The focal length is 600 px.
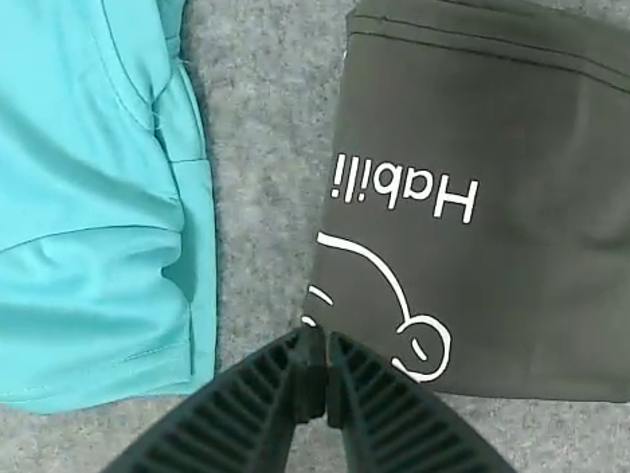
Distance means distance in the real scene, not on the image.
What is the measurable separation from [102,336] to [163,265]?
0.04 metres

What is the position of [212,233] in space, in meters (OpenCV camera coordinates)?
(-0.045, -0.001, 0.273)

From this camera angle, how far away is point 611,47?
25.0 cm

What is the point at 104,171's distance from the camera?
25.9 cm

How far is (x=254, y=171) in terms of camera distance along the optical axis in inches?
10.82

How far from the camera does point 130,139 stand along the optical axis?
0.843 ft

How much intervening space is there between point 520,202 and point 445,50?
0.239 ft

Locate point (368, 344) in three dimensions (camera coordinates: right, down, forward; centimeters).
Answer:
(2.4, 4.8, 26.5)

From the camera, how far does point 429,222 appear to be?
10.39 inches

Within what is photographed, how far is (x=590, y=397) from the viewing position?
0.868 feet

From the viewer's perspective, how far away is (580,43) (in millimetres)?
247

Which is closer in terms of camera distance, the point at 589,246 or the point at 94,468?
the point at 589,246

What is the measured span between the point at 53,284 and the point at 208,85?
0.359 feet

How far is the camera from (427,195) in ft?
0.86

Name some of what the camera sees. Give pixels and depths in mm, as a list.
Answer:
- dark folded shirt (528,191): 260 mm

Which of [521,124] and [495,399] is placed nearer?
[521,124]

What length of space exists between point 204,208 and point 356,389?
0.565 ft
